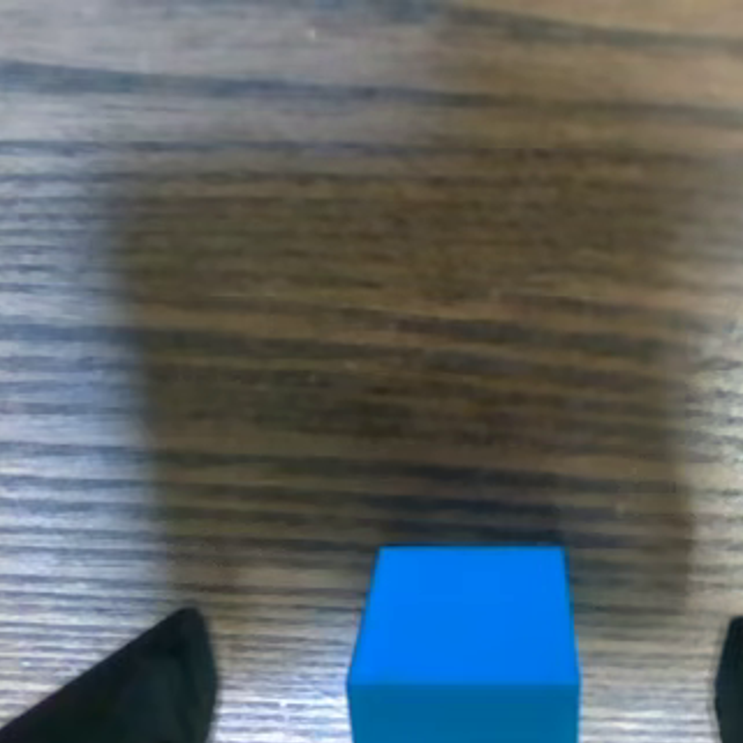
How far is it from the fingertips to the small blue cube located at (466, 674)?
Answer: 0.016 meters
